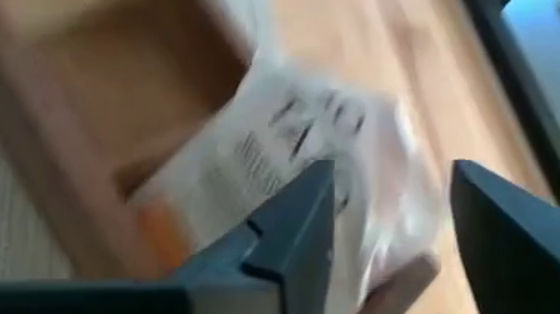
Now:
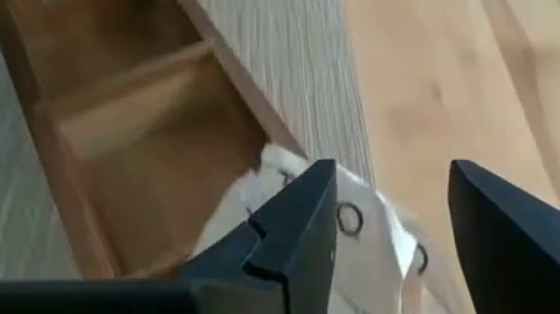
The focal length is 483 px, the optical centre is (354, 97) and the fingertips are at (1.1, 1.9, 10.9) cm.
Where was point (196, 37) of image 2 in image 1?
out of view
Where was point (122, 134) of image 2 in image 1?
[42, 22]
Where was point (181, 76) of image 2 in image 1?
out of view
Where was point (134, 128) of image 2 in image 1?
[56, 18]
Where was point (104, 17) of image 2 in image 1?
out of view
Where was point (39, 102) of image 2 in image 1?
out of view
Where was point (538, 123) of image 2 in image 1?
[415, 85]
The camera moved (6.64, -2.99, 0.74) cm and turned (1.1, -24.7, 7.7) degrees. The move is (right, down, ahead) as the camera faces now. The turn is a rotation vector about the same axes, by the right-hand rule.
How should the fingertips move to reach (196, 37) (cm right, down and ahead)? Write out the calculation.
Match in image 1: out of view, so can't triangulate
Estimated depth ≈ 22.1 cm
Right of the camera = (x − centre x) × depth ÷ focal length = (196 − 354) × 22.1 ÷ 483 = -7.2 cm
Down from the camera = (y − centre y) × depth ÷ focal length = (37 − 97) × 22.1 ÷ 483 = -2.7 cm
From the fingertips = (right, down, depth) − fingertips = (-7.2, -2.7, 22.1) − (1.1, 1.9, 10.9) = (-8.3, -4.6, 11.2) cm
Between the fingers? no
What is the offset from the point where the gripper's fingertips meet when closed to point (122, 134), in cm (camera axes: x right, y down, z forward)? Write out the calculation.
Match in image 1: (42, 22)
Lens distortion: small
Without the rotation = (42, 22) rotated by (-1.1, 24.7, -7.7) degrees = (279, 65)
Parallax in x = 279 − 122 = 157 px
Pixels from centre = 279 − 354 = -75 px
Depth = (focal length × move right − pixels from centre × move ahead) ÷ parallax = (483 × 6.64 − (-75) × 0.74) ÷ 157 = (3207.12 − (-55.5)) ÷ 157 = 3262.62 ÷ 157 = 20.8 cm
Right of the camera = (x − centre x) × depth ÷ focal length = (122 − 354) × 20.8 ÷ 483 = -10.0 cm
Down from the camera = (y − centre y) × depth ÷ focal length = (134 − 97) × 20.8 ÷ 483 = 1.6 cm
From the fingertips = (right, down, depth) − fingertips = (-10.0, 1.6, 20.8) − (1.1, 1.9, 10.9) = (-11.1, -0.3, 9.9) cm
Between the fingers? no
